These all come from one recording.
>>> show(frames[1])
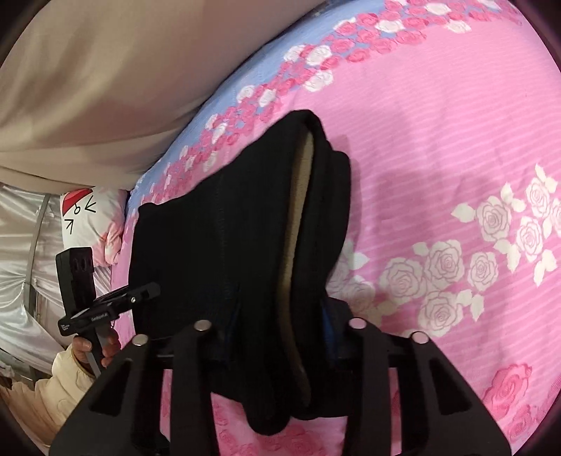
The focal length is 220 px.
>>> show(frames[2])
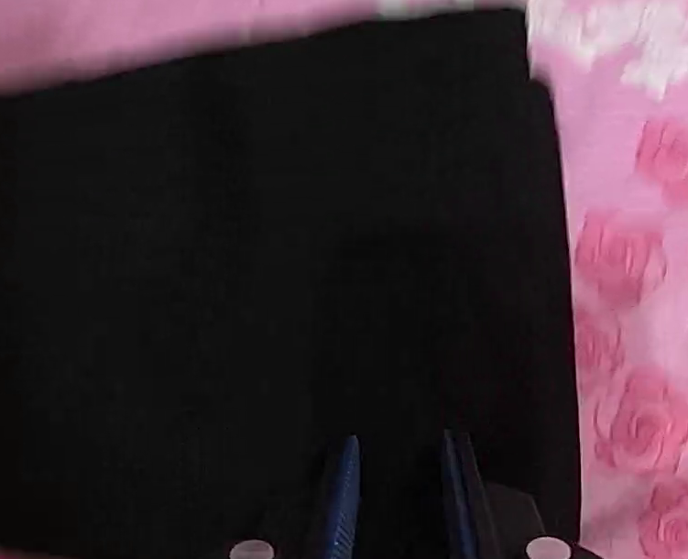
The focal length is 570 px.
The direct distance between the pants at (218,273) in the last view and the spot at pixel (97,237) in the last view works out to 0.05 metres.
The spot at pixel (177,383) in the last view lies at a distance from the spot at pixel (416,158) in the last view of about 0.10 metres.
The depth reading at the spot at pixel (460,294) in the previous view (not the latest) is 0.08 metres.
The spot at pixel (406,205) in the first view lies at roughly 0.12 metres from the camera.
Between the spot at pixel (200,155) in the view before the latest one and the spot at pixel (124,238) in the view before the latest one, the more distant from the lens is the spot at pixel (124,238) in the view before the latest one.
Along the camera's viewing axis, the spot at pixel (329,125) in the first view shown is 0.17 metres out.
